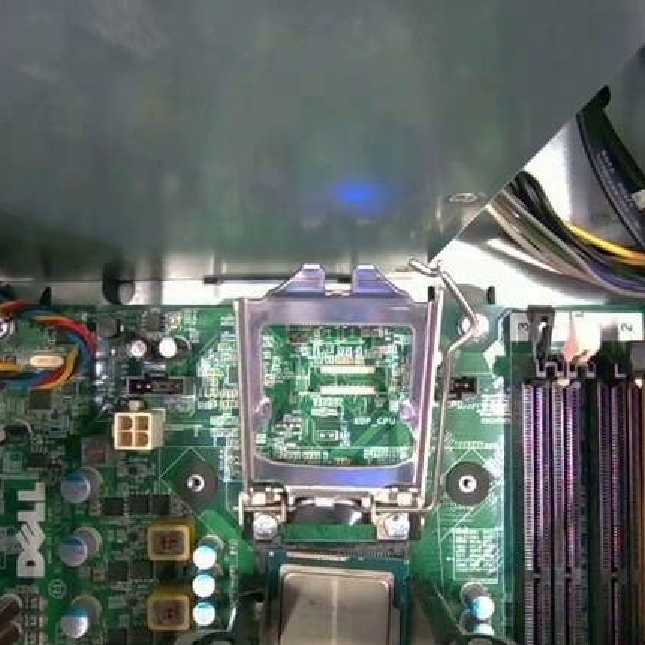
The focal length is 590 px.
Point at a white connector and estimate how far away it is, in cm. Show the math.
Pixel: (136, 430)
Edge pixels: (112, 430), (162, 430)
Size in pixels = 162 - 112 = 50 px
True size ≈ 1.3 cm
Depth = focal length · true size / size in pixels = 590 · 1.3 / 50 = 15.3 cm
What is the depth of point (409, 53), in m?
0.055
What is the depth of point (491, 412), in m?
0.164
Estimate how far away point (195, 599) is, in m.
0.158
